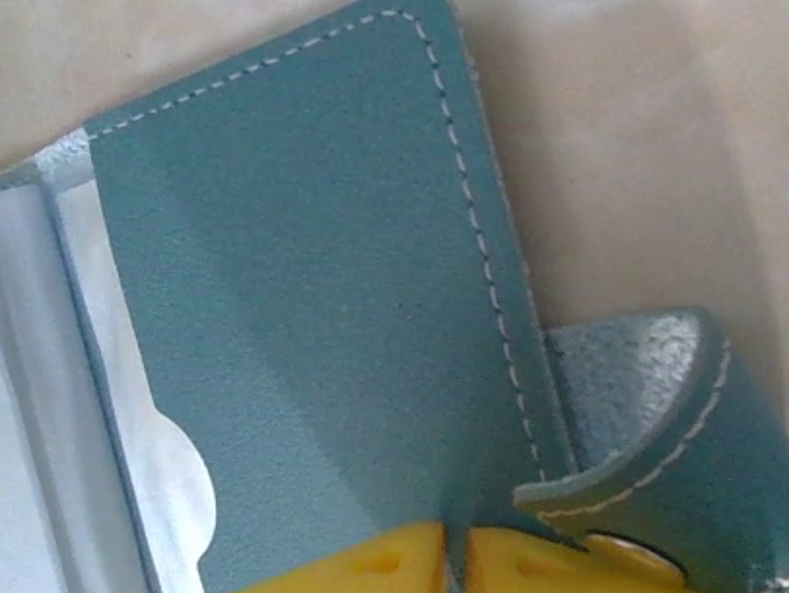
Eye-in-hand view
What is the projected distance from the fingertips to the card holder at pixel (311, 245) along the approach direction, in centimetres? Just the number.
1.4
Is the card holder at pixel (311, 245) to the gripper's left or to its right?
left
